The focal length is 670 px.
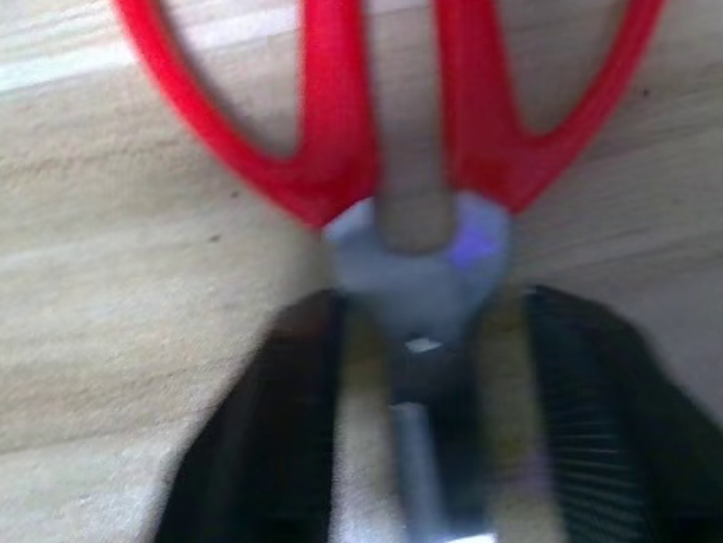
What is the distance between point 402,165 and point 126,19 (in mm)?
50

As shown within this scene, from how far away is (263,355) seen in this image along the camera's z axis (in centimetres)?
9.0

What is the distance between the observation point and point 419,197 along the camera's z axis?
105 millimetres

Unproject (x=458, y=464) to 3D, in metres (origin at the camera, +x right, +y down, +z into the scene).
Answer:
(0.014, 0.027, 0.093)

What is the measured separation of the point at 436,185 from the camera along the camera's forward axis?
4.13 inches

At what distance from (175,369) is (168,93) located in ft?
0.147

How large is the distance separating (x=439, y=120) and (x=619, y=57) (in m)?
0.030

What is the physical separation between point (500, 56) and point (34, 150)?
0.261ft

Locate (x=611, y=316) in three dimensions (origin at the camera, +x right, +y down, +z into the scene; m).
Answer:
(0.034, 0.006, 0.090)

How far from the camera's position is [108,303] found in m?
0.111

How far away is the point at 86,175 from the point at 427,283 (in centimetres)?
6.1

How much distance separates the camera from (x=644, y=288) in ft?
0.343

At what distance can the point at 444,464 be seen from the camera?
0.306 feet

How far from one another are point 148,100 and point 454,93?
52 mm

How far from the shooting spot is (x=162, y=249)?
11.1cm

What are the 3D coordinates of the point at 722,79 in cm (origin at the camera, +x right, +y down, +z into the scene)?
(5.9, -3.1, 10.6)

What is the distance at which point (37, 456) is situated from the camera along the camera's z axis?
0.110 m

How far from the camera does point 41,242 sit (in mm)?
112
